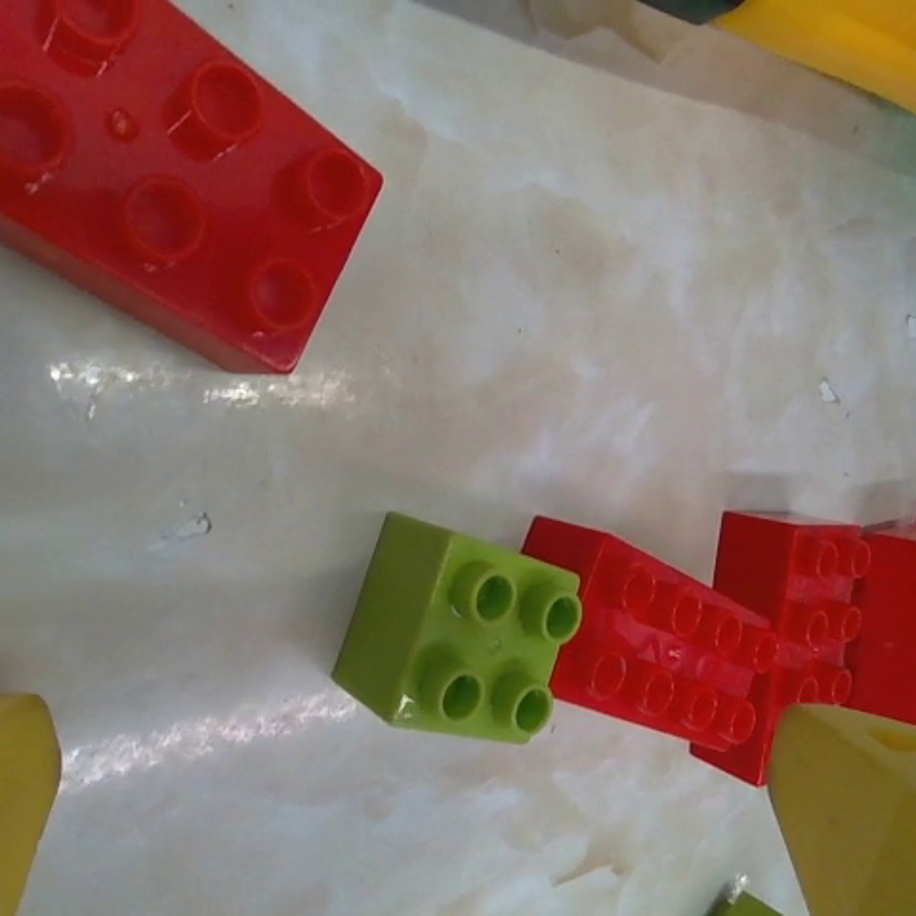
> On which side should I place a label so it sits over the larger red lego at 663,657, right or left?
right
> Suppose someone mistakenly exchanged the positions of the square lime brick at 460,628 and the larger red lego at 663,657. Would the square lime brick at 460,628 end up on the left or right of the larger red lego at 663,657 from this camera's view?
right
